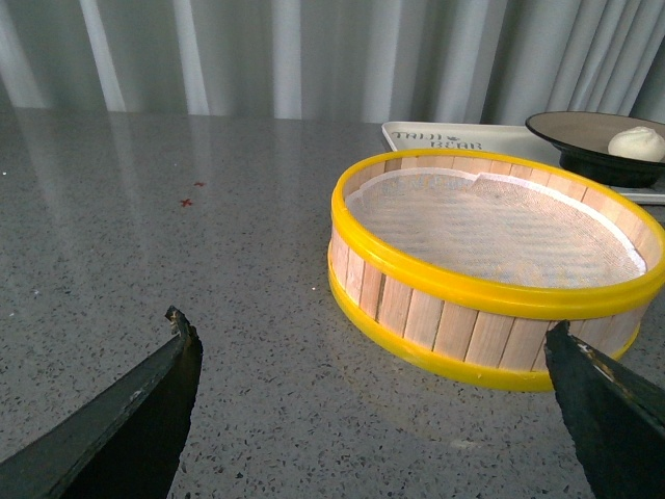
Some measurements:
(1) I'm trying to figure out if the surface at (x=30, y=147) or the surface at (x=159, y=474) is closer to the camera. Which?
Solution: the surface at (x=159, y=474)
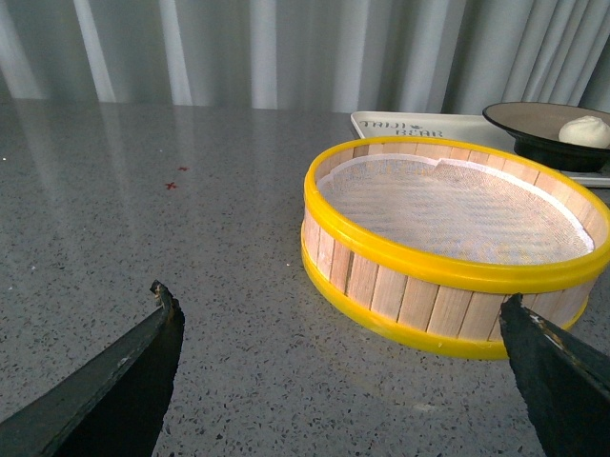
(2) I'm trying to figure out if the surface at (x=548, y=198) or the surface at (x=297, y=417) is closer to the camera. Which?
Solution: the surface at (x=297, y=417)
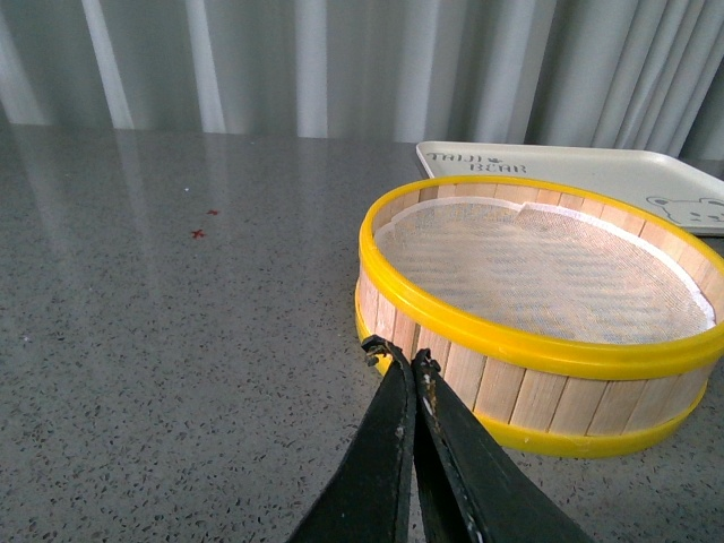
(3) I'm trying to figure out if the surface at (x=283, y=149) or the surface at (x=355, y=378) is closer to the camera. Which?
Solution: the surface at (x=355, y=378)
